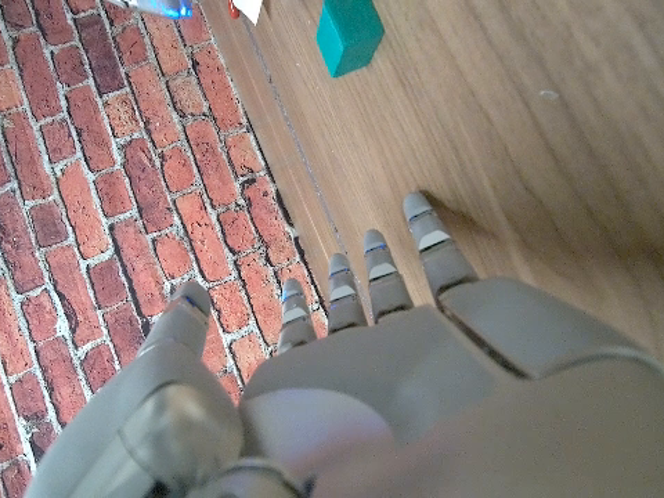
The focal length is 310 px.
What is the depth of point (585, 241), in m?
0.109
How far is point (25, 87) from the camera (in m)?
0.640
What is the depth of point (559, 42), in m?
0.094
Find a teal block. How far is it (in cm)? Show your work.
Position in the image: (350, 25)
Endpoints: (317, 38), (381, 38)
Size in the image = 381 - 317 = 64 px
Actual size ~ 3.6 cm
Depth = focal length * actual size / size in the image = 310 * 3.6 / 64 = 17.4 cm
